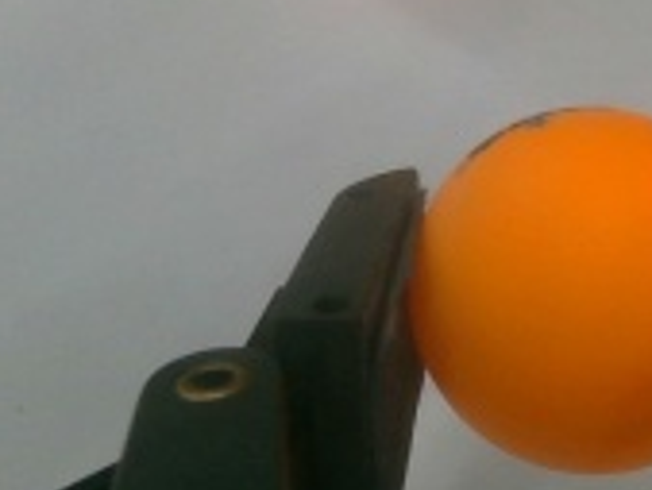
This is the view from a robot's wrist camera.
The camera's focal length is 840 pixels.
**Checking: how far is the point at (163, 295) from my camera right now?**
Around 17.9 centimeters.

**Is the point at (611, 418) nearer the camera than the point at (538, 82), or is it the reverse?**
The point at (611, 418), it seems.

**Depth estimate for the point at (410, 318), please.**
Its depth is about 8.4 centimeters.

